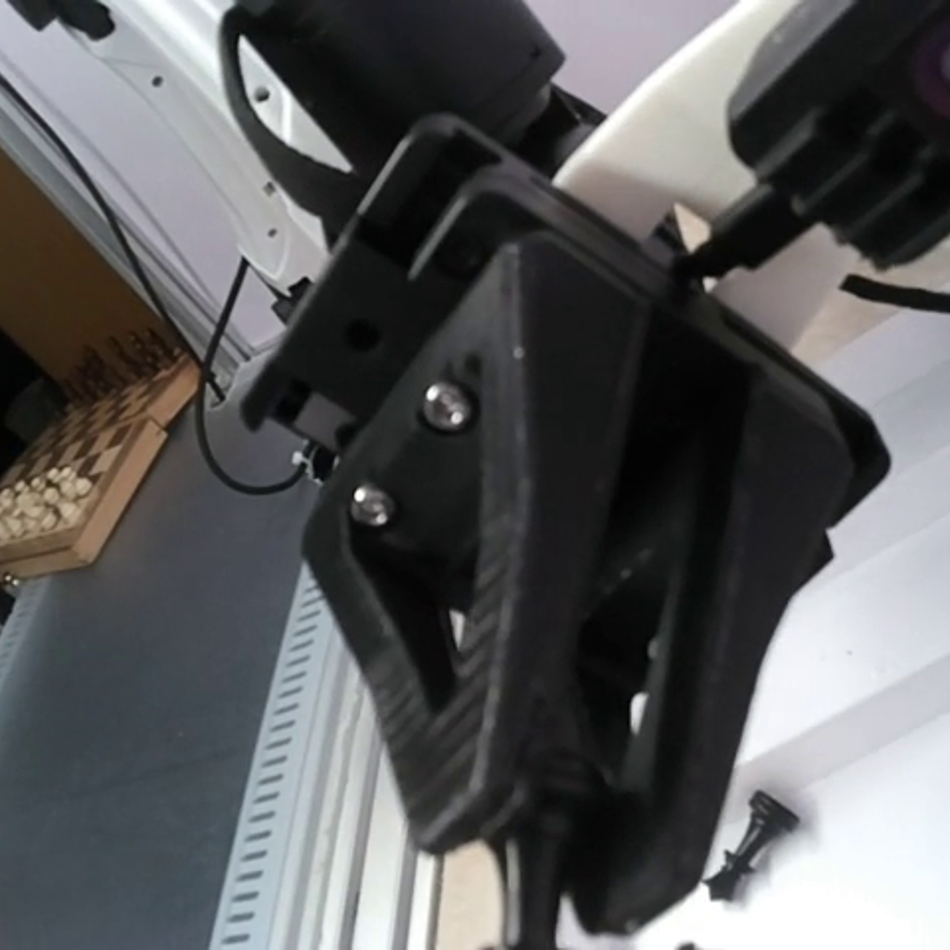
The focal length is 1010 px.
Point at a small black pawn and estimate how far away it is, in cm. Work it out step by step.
Location: (776, 820)
Opposite edges: (708, 887), (781, 803)
Apparent size = √((781 - 708)² + (887 - 803)²) = 111 px
Actual size ≈ 3.8 cm
Distance = focal length · actual size / apparent size = 1010 · 3.8 / 111 = 34.6 cm
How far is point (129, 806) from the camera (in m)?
0.56
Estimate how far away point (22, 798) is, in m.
0.63
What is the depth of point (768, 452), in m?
0.14
